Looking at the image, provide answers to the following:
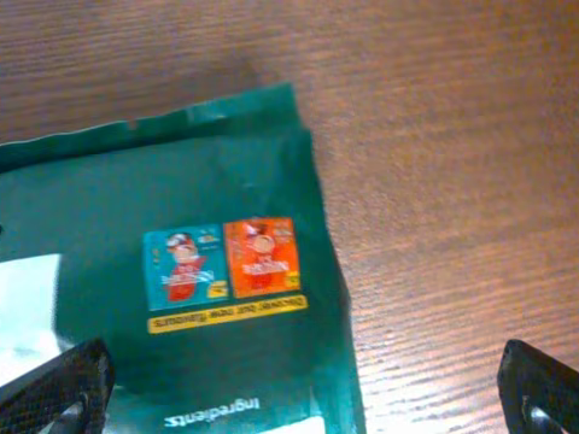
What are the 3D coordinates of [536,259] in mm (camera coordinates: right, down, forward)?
(124, 21, 190)

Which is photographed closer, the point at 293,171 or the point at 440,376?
the point at 293,171

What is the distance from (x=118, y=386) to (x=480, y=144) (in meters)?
0.186

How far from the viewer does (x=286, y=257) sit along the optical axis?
0.391 ft

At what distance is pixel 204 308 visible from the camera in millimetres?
111

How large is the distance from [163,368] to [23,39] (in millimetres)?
165

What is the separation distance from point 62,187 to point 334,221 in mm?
110

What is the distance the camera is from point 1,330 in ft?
0.334

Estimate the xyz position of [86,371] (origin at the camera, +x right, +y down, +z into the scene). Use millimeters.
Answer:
(-44, 33, 86)

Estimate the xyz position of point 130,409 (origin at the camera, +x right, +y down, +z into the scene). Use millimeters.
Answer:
(-41, 50, 103)

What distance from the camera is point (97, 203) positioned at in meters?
0.120

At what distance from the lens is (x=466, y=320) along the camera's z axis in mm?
184

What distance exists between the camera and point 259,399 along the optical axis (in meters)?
0.108

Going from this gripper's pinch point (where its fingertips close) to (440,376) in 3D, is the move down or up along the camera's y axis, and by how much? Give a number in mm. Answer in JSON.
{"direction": "down", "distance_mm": 41}

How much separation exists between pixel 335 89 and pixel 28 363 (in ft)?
0.523

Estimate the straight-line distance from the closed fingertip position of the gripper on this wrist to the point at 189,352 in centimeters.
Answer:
3.3

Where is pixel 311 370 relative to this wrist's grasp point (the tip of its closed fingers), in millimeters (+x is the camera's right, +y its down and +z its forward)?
(3, 10, 19)

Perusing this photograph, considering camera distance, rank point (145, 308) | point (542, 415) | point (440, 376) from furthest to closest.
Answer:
1. point (440, 376)
2. point (145, 308)
3. point (542, 415)

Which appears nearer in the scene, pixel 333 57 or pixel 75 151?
pixel 75 151

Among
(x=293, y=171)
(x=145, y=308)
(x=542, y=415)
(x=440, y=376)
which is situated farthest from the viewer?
(x=440, y=376)

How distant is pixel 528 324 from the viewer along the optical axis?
18.6cm

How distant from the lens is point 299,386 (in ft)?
0.367

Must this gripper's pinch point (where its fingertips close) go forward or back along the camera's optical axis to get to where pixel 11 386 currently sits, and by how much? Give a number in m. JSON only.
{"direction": "back", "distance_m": 0.023}

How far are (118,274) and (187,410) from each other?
0.135 ft

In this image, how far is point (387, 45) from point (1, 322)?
0.191 meters

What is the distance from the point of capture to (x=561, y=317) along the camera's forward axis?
0.188 meters

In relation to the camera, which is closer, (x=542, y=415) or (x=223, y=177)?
(x=542, y=415)
